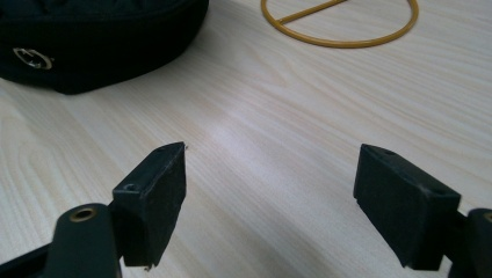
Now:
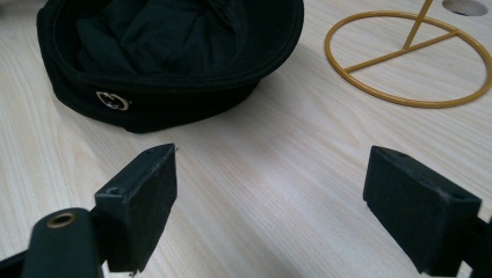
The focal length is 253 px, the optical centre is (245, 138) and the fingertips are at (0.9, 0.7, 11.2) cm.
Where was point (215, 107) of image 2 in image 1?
[148, 63]
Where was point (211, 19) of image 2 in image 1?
out of view
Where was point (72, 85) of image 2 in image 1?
out of view
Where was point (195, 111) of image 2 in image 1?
[128, 69]
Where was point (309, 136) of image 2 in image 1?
[239, 81]
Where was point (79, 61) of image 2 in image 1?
out of view
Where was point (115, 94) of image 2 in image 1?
[34, 50]
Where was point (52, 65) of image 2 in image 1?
out of view
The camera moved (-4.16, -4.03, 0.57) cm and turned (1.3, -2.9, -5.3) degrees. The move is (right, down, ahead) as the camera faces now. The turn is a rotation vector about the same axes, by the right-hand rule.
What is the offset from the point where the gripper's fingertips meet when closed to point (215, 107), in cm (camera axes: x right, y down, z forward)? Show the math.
Match in image 1: (148, 63)
Lens distortion: small
Without the rotation = (148, 63) rotated by (-1.3, 2.9, 5.3) degrees = (170, 63)
Shift in x = 170 − 215 = -45 px
Pixels from centre = 170 − 245 = -75 px
Depth = (focal length × move right − pixels from centre × move ahead) / shift = (253 × (-4.16) − (-75) × 0.57) / (-45) = (-1052.48 − (-42.75)) / (-45) = -1009.73 / (-45) = 22.4 cm
Right of the camera = (x − centre x) × depth / focal length = (215 − 245) × 22.4 / 253 = -2.7 cm
Down from the camera = (y − centre y) × depth / focal length = (107 − 138) × 22.4 / 253 = -2.7 cm
Offset = (right, down, depth) − fingertips = (-2.7, -2.7, 22.4) − (0.9, 0.7, 11.2) = (-3.6, -3.4, 11.2) cm
Between the fingers? no
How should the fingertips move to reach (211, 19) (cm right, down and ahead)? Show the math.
Match in image 1: out of view, so can't triangulate
Estimated depth ≈ 26.4 cm
Right of the camera ≈ -3.5 cm
Down from the camera ≈ -12.6 cm
Offset = (right, down, depth) − fingertips = (-3.5, -12.6, 26.4) − (0.9, 0.7, 11.2) = (-4.4, -13.3, 15.2) cm
Between the fingers? no
